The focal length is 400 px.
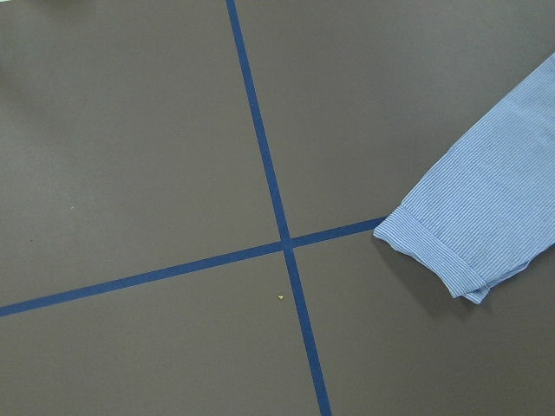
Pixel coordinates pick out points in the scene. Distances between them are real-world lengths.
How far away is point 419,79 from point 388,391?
1.069ft

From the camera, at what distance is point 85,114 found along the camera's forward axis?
1.543ft

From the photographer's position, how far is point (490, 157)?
417 mm

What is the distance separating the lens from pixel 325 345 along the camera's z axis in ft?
1.27

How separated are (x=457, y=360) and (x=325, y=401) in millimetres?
128

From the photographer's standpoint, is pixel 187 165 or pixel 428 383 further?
pixel 187 165

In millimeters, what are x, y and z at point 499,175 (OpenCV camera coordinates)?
(225, -36, 411)

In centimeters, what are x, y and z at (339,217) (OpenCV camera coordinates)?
(6.4, 0.7, 41.6)

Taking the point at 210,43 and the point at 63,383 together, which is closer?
the point at 63,383

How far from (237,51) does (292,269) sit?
0.867 ft

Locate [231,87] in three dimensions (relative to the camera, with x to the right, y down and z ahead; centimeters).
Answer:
(-5.4, -14.2, 46.4)

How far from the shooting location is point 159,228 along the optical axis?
1.406ft

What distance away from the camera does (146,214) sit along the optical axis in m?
0.43

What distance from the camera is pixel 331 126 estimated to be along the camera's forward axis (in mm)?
441

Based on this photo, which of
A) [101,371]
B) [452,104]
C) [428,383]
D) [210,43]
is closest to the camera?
[428,383]

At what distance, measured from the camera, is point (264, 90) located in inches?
18.08

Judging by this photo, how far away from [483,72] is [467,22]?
0.214 ft

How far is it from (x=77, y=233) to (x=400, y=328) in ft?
1.14

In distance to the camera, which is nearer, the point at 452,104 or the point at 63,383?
the point at 63,383

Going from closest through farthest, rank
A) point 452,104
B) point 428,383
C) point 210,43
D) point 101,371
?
point 428,383 → point 101,371 → point 452,104 → point 210,43

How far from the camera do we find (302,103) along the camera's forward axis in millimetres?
451

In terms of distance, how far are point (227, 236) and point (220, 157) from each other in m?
0.09

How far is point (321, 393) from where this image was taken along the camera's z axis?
14.81 inches
